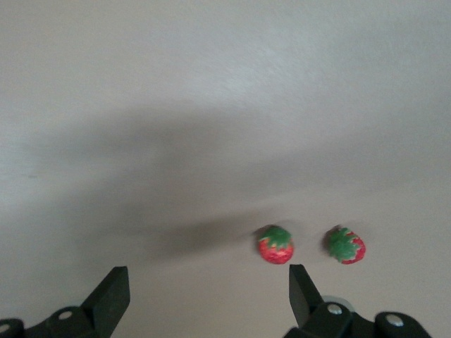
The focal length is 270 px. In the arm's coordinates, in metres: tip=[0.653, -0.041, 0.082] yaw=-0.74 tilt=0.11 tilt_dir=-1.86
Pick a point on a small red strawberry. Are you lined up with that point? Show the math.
Small red strawberry: at (276, 248)
Where the gripper would land: (209, 215)
Offset right in the picture ≈ 0.056 m
Offset up in the picture ≈ -0.023 m
Picture right, in the arm's axes = (cos(yaw), sin(yaw)) = (cos(-0.74), sin(-0.74)) = (0.738, -0.674)
Picture up, in the arm's axes = (-sin(yaw), cos(yaw)) = (0.674, 0.738)
Move = offset right × picture right + offset up × picture up = 0.056 × (0.738, -0.674) + (-0.023) × (0.674, 0.738) = (0.026, -0.055) m
New position = tip + move = (0.653, -0.041) + (0.026, -0.055) = (0.679, -0.096) m
Length of the move = √(0.026² + (-0.055)²) = 0.061 m
Lined up (within 0.02 m)? 0.061 ≥ 0.02, so no
